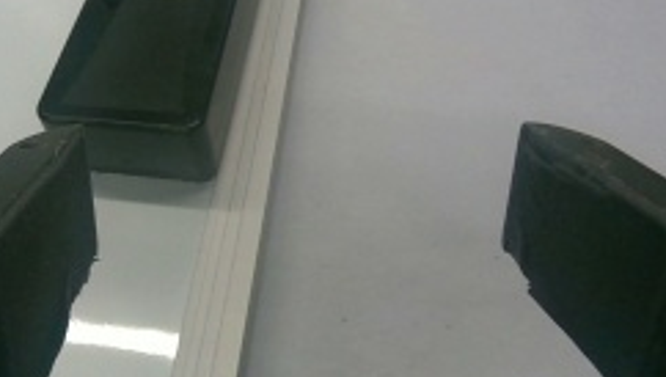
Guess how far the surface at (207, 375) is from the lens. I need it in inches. 6.0 inches
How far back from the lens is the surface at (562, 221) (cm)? 9.2 centimetres
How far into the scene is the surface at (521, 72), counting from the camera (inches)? 8.7 inches
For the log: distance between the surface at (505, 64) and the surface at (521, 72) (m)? 0.006 metres
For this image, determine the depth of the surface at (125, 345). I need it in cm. 15.9 centimetres
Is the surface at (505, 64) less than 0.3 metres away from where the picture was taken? yes
